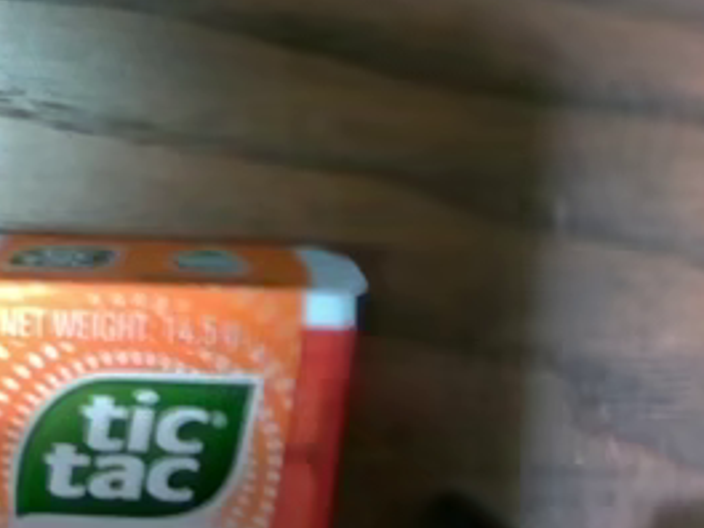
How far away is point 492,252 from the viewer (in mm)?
97

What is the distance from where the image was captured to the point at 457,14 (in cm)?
8.9

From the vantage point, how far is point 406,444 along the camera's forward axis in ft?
0.332

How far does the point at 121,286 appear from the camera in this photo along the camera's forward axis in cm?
7.2

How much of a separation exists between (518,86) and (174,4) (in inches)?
1.41

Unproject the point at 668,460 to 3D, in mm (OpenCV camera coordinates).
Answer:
(34, 22, 108)

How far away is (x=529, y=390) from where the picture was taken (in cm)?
10.2

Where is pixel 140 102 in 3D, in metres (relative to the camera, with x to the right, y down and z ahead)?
(-0.021, -0.016, 0.085)

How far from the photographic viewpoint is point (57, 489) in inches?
3.01

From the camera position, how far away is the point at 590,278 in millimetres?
100

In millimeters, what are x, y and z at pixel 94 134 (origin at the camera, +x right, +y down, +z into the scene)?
(-26, -13, 84)

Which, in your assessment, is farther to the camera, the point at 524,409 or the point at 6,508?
the point at 524,409

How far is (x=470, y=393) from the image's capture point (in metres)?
0.101

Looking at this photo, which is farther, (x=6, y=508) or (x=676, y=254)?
(x=676, y=254)

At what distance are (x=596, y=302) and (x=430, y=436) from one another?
23 millimetres

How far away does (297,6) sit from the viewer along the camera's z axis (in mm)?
85

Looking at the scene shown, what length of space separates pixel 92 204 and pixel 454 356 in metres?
0.043

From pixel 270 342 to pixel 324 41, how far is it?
0.102ft
